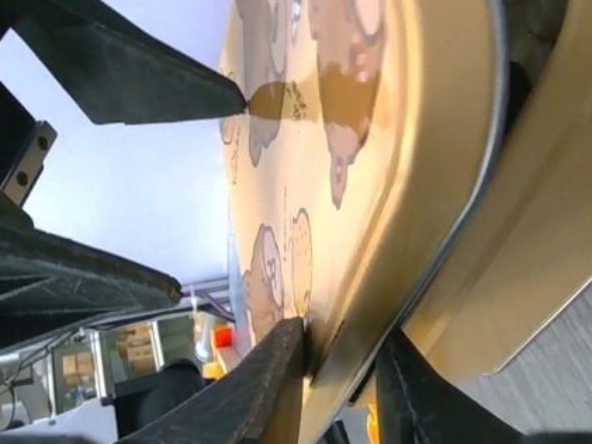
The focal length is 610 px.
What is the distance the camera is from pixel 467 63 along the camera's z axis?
8.2cm

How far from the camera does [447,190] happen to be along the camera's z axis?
3.59 inches

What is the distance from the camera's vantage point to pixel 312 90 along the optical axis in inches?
5.59

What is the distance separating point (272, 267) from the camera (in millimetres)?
189

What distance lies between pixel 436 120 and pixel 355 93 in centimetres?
2.9

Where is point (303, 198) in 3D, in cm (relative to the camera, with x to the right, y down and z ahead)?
(0.2, -0.6, 15.2)

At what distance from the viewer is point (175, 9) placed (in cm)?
53.2

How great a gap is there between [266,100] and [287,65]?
0.111 feet

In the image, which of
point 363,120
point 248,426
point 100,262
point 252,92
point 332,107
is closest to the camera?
point 248,426

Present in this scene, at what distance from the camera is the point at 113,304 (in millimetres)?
201

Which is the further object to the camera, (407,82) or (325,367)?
(325,367)

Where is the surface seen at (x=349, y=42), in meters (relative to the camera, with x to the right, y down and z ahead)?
(0.010, -0.033, 0.113)

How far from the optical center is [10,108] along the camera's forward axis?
0.26m

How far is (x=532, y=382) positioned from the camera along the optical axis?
0.647 feet

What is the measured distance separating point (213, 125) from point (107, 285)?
0.48 metres

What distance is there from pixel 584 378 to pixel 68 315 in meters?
0.17

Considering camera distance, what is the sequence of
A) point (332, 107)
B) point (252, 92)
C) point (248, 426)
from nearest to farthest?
point (248, 426) < point (332, 107) < point (252, 92)

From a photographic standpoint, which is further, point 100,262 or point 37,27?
point 37,27

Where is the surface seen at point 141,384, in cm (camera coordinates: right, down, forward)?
(-11.4, 12.1, 45.7)

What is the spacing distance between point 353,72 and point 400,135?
0.03 meters

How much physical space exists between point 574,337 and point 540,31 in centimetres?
11.7

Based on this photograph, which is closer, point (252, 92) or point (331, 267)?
point (331, 267)

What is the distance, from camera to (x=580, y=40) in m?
0.08
